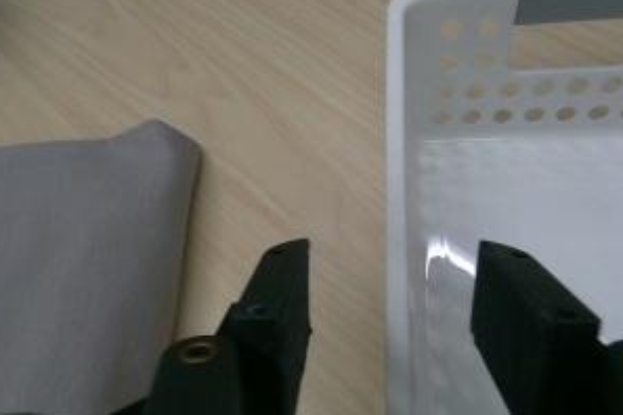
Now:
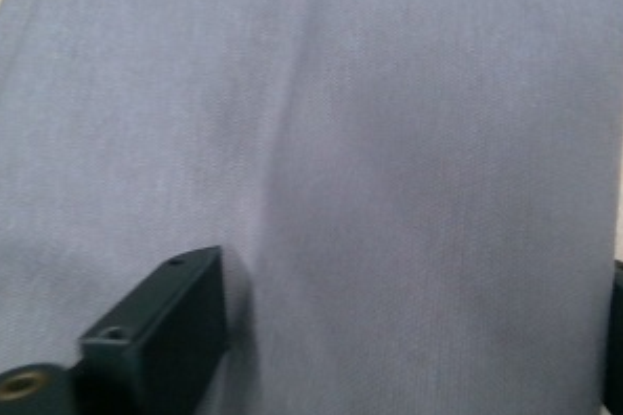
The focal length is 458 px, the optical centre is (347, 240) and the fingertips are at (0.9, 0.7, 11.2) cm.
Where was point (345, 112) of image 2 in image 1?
[29, 245]
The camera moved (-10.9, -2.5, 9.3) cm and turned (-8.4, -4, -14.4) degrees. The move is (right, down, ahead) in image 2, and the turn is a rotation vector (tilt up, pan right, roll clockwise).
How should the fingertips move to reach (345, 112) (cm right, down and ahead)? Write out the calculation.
Match in image 1: (29, 245)
Lens distortion: small
With the camera's turn undone = (29, 245) rotated by (8.4, 4, 14.4) degrees = (85, 105)
Shift in x = 85 - 345 = -260 px
Pixels from centre = 85 - 347 = -262 px
Depth = (focal length · move right - pixels from centre · move ahead) / shift = (458 · (-10.9) - (-262) · 9.3) / (-260) = (-4992.2 - (-2436.6)) / (-260) = -2555.6 / (-260) = 9.8 cm
Right of the camera = (x - centre x) · depth / focal length = (345 - 347) · 9.8 / 458 = 0.0 cm
Down from the camera = (y - centre y) · depth / focal length = (112 - 240) · 9.8 / 458 = -2.7 cm
From the fingertips = (right, down, depth) - fingertips = (0.0, -2.7, 9.8) - (0.9, 0.7, 11.2) = (-0.9, -3.4, -1.4) cm
Is that point where the fingertips would close? no
